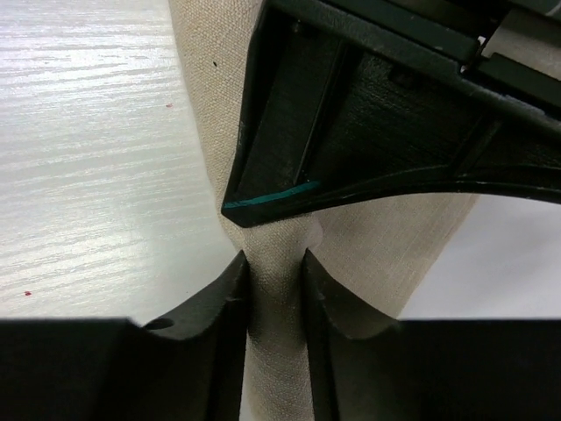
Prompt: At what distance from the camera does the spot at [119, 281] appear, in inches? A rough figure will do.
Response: 6 in.

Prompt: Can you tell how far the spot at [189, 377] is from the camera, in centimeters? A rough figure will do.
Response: 5 cm.

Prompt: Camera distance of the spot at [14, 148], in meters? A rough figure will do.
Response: 0.13 m.

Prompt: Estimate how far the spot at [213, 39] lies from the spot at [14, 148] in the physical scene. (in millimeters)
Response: 88 mm.

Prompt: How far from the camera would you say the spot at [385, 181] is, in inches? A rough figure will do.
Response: 4 in.

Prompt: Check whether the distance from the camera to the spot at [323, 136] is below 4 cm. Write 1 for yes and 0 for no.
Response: 0

